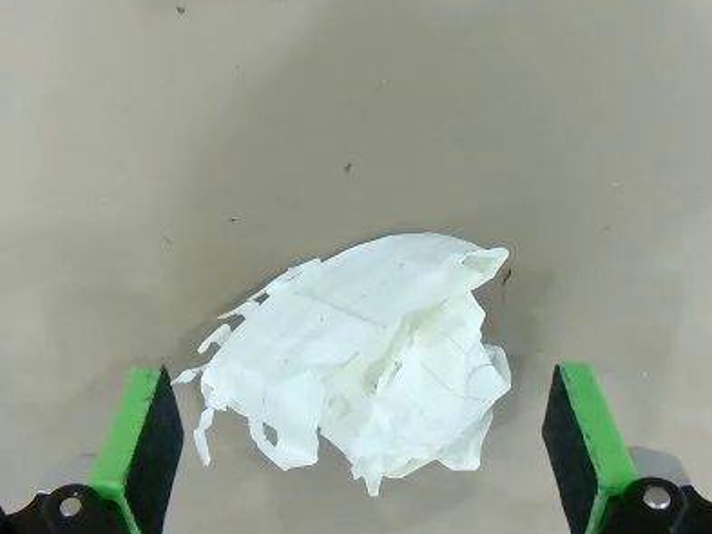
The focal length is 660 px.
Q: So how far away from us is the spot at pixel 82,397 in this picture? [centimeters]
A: About 16.1 centimeters.
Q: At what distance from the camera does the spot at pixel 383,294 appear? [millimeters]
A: It's roughly 122 millimeters from the lens.
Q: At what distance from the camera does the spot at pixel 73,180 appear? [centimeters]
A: Around 13.2 centimeters.
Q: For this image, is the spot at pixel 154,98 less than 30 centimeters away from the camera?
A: Yes
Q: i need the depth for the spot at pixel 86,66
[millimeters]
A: Approximately 120 millimeters.
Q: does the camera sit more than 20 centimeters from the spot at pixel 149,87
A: No
